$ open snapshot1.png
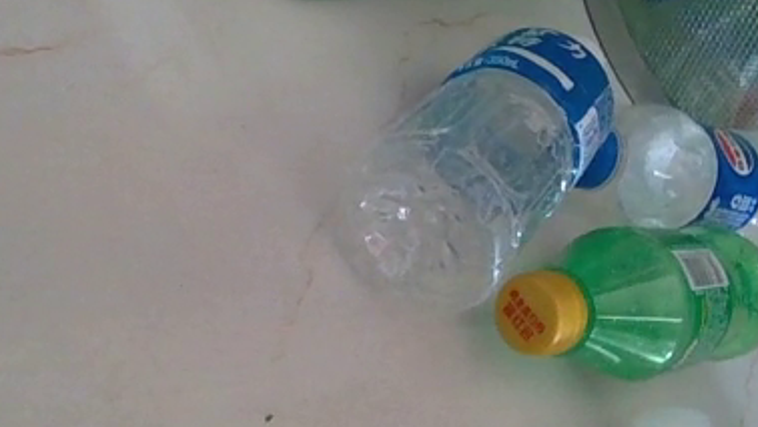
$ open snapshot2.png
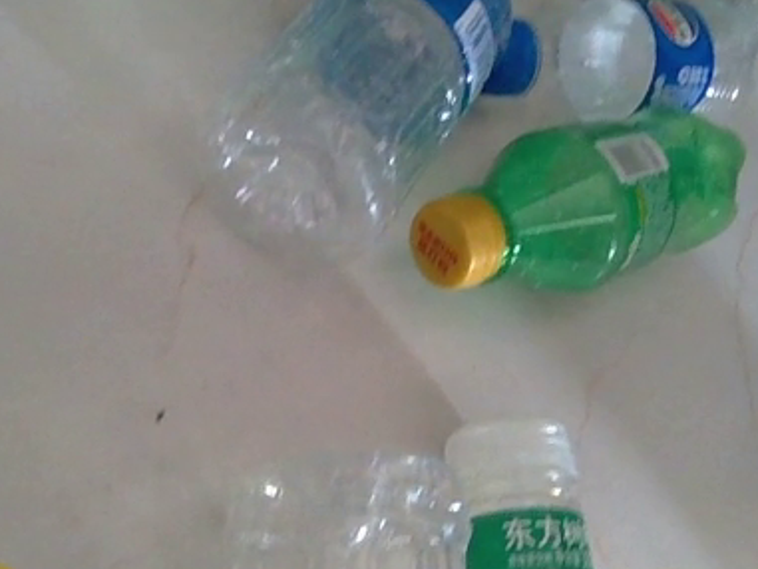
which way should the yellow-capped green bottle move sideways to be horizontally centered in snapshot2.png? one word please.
left
